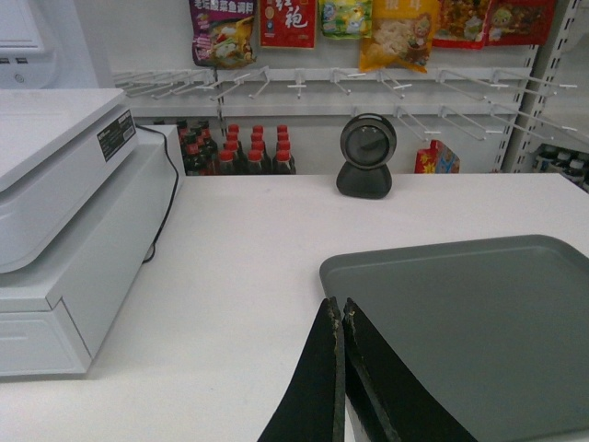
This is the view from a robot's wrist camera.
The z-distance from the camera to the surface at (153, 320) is 402 millimeters.
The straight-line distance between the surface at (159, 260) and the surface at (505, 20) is 1000 millimeters.
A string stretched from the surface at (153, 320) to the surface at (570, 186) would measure 725 millimeters.
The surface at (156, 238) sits 525 millimeters from the camera.
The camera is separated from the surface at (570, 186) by 674 millimeters.
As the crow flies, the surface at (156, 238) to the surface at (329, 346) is 493 millimeters.
